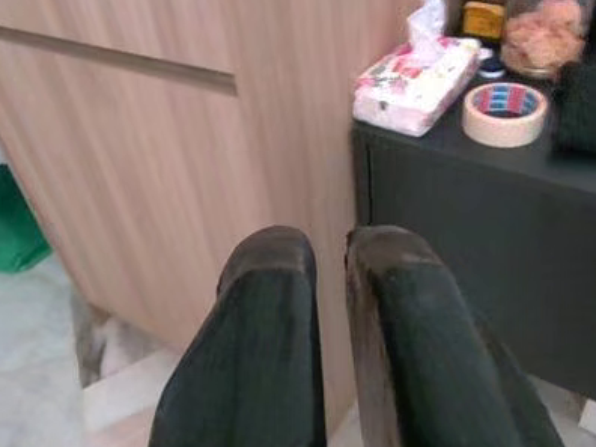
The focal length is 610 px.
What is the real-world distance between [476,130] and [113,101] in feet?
1.408

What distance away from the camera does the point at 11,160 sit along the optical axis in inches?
39.83

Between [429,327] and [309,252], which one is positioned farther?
[309,252]

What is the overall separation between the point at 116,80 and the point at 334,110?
10.04 inches

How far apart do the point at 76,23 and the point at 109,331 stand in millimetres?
783

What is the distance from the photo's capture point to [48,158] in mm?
927

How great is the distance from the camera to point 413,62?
71.7cm

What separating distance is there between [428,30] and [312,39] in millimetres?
157

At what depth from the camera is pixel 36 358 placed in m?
1.250

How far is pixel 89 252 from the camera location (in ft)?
3.496

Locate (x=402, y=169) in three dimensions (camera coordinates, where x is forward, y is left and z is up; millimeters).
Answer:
(752, -129, 67)

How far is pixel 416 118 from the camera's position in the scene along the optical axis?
27.93 inches

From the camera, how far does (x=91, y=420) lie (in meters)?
1.128

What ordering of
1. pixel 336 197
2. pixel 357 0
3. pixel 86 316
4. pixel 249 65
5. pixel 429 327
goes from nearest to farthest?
pixel 429 327, pixel 249 65, pixel 357 0, pixel 336 197, pixel 86 316

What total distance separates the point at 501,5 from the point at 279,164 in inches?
16.80

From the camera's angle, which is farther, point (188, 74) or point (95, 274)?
point (95, 274)

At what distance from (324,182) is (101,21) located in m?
0.314

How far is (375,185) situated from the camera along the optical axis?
0.798 meters

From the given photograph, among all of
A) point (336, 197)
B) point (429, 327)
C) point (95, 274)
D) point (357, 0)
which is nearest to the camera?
point (429, 327)

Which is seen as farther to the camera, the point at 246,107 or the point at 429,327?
the point at 246,107

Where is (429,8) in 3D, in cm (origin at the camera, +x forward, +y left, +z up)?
(70.5, -15.4, 25.2)

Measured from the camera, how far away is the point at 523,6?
780 mm

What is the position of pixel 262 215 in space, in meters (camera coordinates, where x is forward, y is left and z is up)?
(0.691, 0.041, 0.008)
